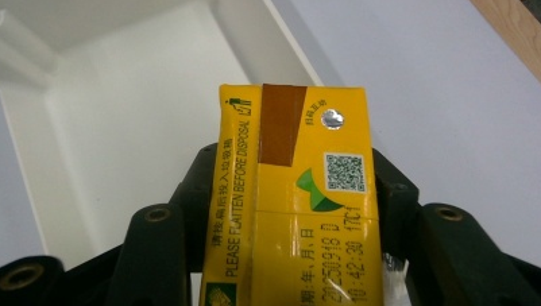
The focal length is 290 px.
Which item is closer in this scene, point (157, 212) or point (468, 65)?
point (157, 212)

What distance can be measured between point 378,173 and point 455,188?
198 millimetres

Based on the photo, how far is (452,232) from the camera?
0.065m

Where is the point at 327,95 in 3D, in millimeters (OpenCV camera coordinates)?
(17, -17, 88)

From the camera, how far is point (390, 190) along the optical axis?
0.254 feet

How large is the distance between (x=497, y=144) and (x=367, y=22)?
0.527ft

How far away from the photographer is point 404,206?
0.077m

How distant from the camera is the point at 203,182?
0.081 m

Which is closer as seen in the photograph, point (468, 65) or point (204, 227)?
point (204, 227)

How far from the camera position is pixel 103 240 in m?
0.223

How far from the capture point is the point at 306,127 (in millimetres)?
83

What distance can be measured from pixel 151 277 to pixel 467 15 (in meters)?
0.360

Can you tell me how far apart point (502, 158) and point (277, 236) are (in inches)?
10.39

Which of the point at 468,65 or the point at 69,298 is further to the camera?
the point at 468,65

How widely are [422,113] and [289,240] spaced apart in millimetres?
235

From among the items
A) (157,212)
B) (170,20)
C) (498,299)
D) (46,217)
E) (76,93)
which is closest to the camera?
(498,299)

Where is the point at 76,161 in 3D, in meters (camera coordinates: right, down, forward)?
(-0.160, 0.007, 0.240)

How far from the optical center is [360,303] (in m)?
0.067

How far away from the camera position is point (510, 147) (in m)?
0.251

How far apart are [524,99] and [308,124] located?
287 mm

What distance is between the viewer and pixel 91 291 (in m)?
0.063

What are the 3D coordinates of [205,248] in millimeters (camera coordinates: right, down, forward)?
(-16, 24, 73)

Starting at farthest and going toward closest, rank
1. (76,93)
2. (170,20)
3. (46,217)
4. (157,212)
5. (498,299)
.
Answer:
(170,20), (76,93), (46,217), (157,212), (498,299)
